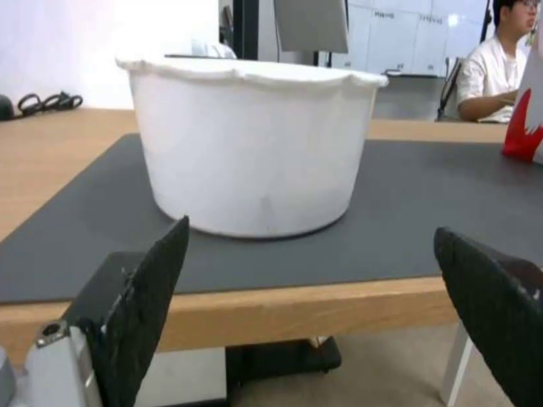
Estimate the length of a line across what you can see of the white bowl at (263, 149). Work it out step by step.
Real span ≈ 18.2 cm
Edges: (141, 141), (360, 157)
Span in pixels = √((360 - 141)² + (157 - 141)²) = 220 px
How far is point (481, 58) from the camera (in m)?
1.998
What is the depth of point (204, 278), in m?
0.222
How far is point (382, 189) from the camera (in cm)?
39.3
